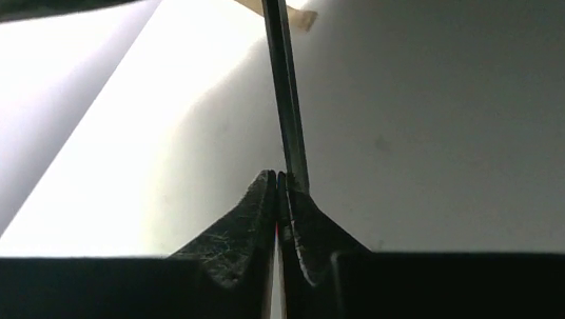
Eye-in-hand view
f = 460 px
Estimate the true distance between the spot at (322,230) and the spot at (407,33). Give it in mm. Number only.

425

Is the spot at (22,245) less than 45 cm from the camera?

no

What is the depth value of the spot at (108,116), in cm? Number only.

67.7

